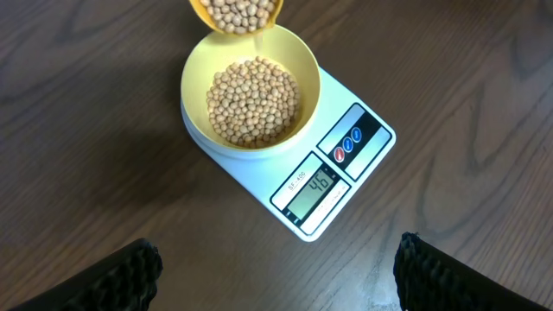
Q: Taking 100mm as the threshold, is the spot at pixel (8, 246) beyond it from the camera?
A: yes
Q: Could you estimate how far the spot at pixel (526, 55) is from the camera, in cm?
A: 34.8cm
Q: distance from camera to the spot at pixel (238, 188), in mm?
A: 300mm
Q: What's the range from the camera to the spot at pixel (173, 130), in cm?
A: 31.3cm
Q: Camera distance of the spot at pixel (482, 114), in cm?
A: 32.9cm
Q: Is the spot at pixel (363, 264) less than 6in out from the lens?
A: no
